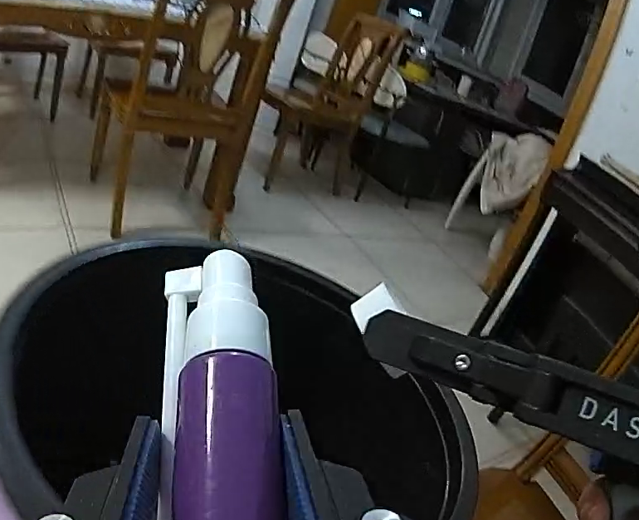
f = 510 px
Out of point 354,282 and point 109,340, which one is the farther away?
point 354,282

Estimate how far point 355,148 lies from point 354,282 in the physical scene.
4.8 feet

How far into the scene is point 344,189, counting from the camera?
10.9 feet

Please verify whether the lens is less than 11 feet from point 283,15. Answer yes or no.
yes

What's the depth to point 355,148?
11.4 feet

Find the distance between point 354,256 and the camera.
8.3 feet

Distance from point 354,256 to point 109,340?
7.3 feet

